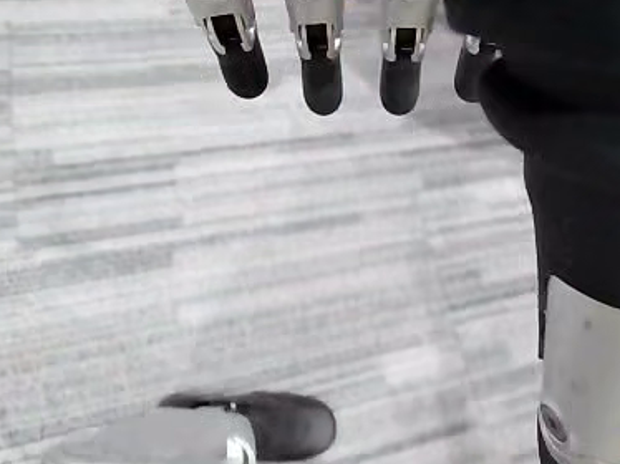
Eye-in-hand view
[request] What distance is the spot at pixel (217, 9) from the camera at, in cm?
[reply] Approx. 14.0 centimetres
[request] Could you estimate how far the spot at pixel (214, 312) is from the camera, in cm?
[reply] Approx. 58.9 centimetres
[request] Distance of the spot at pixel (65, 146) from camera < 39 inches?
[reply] Yes
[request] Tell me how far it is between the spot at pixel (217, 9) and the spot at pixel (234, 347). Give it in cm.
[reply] Approx. 48.0 centimetres
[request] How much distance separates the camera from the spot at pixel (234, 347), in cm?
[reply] Approx. 57.8 centimetres
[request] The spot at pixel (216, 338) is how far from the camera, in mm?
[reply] Approx. 579 millimetres
